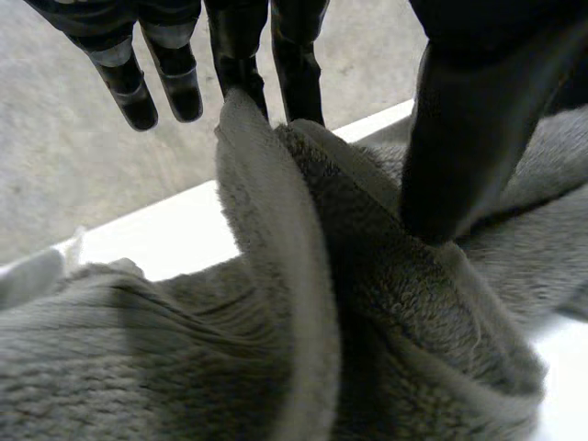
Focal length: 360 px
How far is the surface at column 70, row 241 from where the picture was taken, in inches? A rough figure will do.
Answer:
22 inches
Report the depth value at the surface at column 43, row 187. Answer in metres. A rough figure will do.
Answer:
0.56 metres
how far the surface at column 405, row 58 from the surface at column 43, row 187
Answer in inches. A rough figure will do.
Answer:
30 inches
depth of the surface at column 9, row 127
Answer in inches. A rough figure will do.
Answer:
21 inches
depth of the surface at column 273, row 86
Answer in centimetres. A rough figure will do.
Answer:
69 centimetres
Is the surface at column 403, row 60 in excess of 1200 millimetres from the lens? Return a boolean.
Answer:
False
